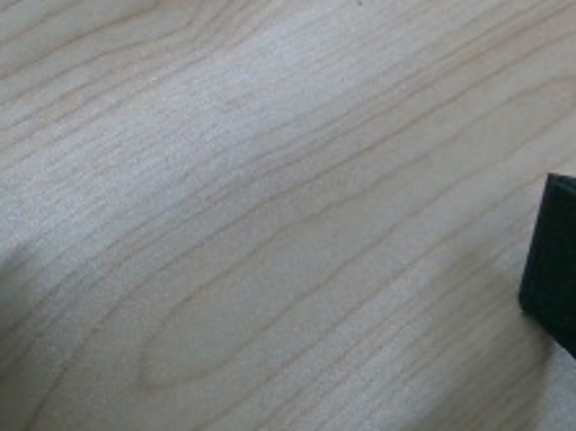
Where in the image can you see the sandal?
no sandal in this image

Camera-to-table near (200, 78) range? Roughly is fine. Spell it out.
one hundred eleven millimetres

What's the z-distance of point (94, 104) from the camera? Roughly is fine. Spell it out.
one hundred six millimetres

